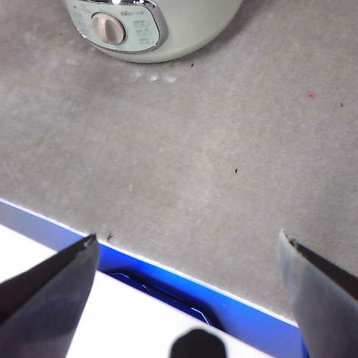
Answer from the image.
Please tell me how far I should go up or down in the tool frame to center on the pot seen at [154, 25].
94 mm up
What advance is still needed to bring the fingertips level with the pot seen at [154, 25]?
294 mm
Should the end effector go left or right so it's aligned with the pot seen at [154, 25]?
Left
